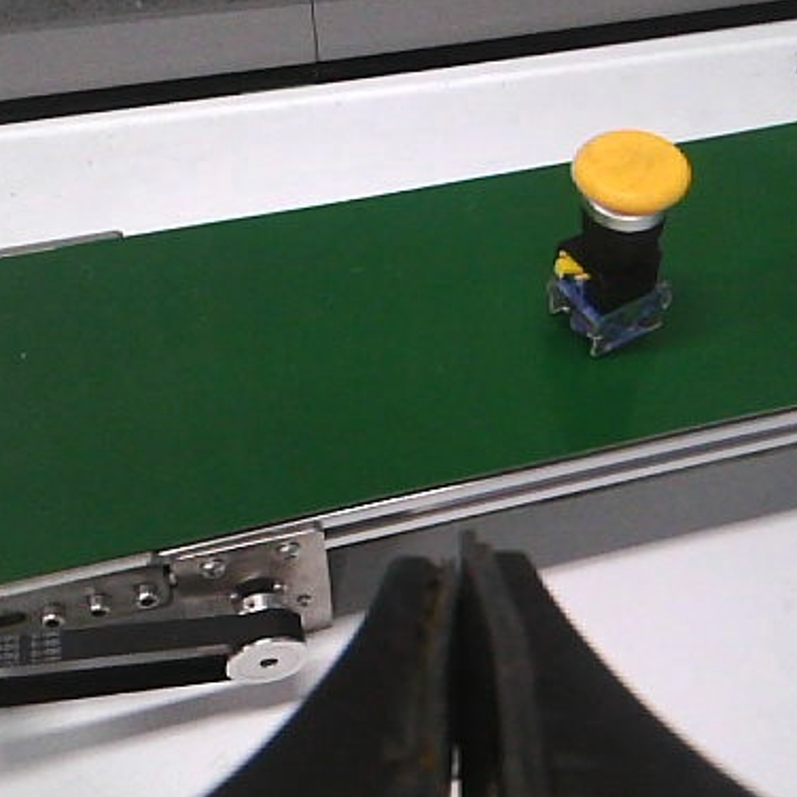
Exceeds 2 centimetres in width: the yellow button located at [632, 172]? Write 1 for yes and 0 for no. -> 1
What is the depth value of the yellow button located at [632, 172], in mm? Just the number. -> 330
